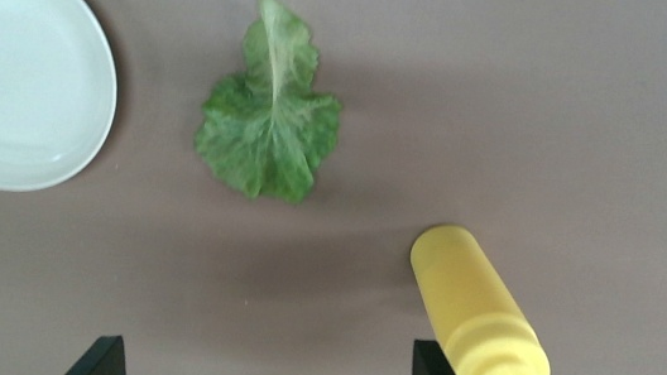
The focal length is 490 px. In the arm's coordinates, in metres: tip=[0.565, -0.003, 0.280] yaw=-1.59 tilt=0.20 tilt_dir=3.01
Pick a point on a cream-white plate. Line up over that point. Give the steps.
Cream-white plate: pixel (6, 67)
Going straight down, the gripper lands at: (297, 147)
Gap right in the image ≈ -0.244 m
Gap up in the image ≈ 0.069 m
Image right, in the arm's axes = (cos(yaw), sin(yaw)) = (cos(-1.59), sin(-1.59)) = (-0.019, -1.000)
Image up, in the arm's axes = (-sin(yaw), cos(yaw)) = (1.000, -0.019)
Move = gap right × image right + gap up × image up = -0.244 × (-0.019, -1.000) + 0.069 × (1.000, -0.019) = (0.074, 0.243) m
Target = tip + move = (0.565, -0.003) + (0.074, 0.243) = (0.639, 0.240) m
Distance to move = √(0.074² + 0.243²) = 0.254 m
Lined up already (within 0.02 m)? 0.254 ≥ 0.02, so no
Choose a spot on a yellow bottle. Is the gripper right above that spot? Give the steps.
Yellow bottle: pixel (486, 339)
Going straight down, the gripper lands at: (297, 147)
Gap right in the image ≈ 0.121 m
Gap up in the image ≈ -0.086 m
Image right, in the arm's axes = (cos(yaw), sin(yaw)) = (cos(-1.59), sin(-1.59)) = (-0.019, -1.000)
Image up, in the arm's axes = (-sin(yaw), cos(yaw)) = (1.000, -0.019)
Move = gap right × image right + gap up × image up = 0.121 × (-0.019, -1.000) + (-0.086) × (1.000, -0.019) = (-0.088, -0.119) m
Target = tip + move = (0.565, -0.003) + (-0.088, -0.119) = (0.477, -0.122) m
Distance to move = √((-0.088)² + (-0.119)²) = 0.148 m
Lined up (within 0.02 m)? 0.148 ≥ 0.02, so no
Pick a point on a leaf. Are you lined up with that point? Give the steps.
Leaf: pixel (268, 133)
Going straight down, the gripper lands at: (297, 147)
Gap right in the image ≈ -0.024 m
Gap up in the image ≈ 0.013 m
Image right, in the arm's axes = (cos(yaw), sin(yaw)) = (cos(-1.59), sin(-1.59)) = (-0.019, -1.000)
Image up, in the arm's axes = (-sin(yaw), cos(yaw)) = (1.000, -0.019)
Move = gap right × image right + gap up × image up = -0.024 × (-0.019, -1.000) + 0.013 × (1.000, -0.019) = (0.013, 0.024) m
Target = tip + move = (0.565, -0.003) + (0.013, 0.024) = (0.578, 0.021) m
Distance to move = √(0.013² + 0.024²) = 0.027 m
Lined up (within 0.02 m)? 0.027 ≥ 0.02, so no
